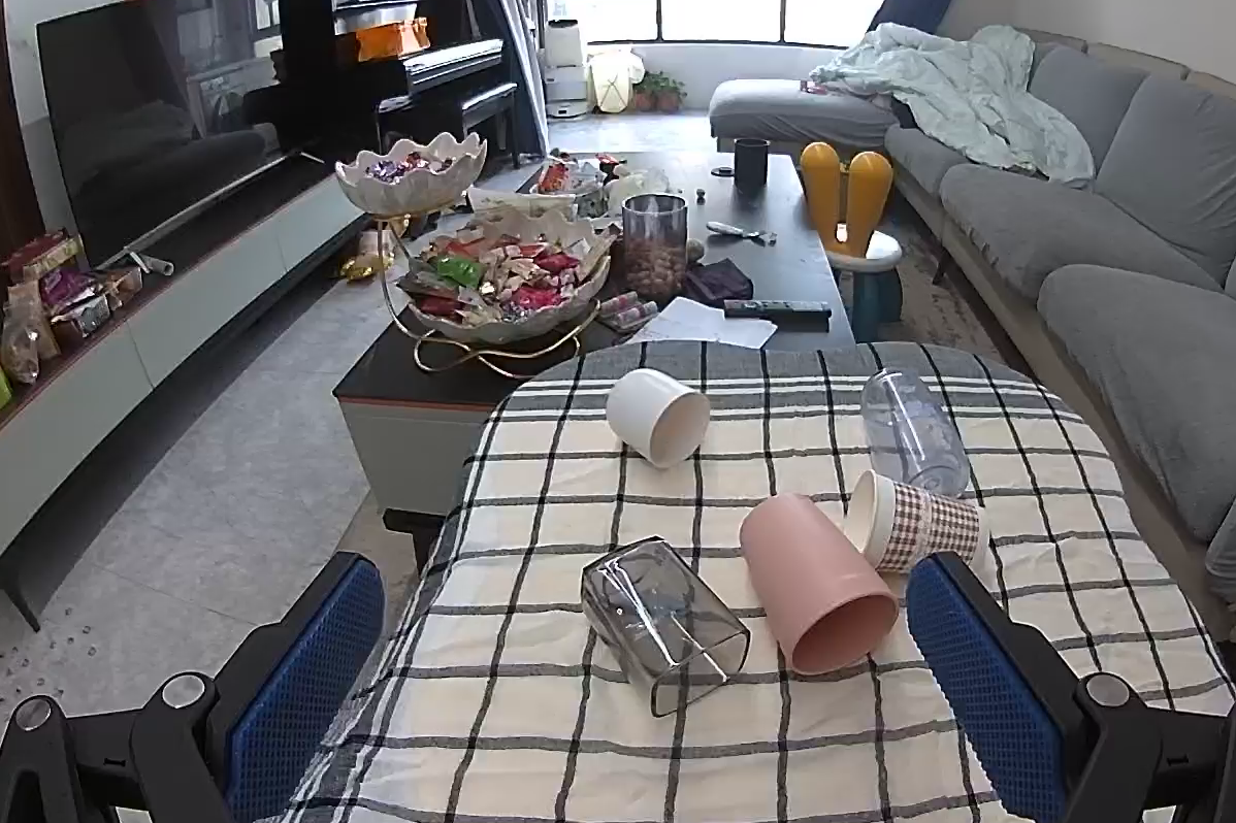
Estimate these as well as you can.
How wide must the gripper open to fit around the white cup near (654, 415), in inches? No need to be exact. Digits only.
3
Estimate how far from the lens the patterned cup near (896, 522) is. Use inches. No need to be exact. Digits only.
15
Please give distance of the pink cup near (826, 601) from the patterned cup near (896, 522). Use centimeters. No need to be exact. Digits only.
9
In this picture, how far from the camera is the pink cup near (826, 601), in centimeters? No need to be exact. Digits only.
32
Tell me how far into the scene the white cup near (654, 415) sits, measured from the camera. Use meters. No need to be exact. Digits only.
0.48
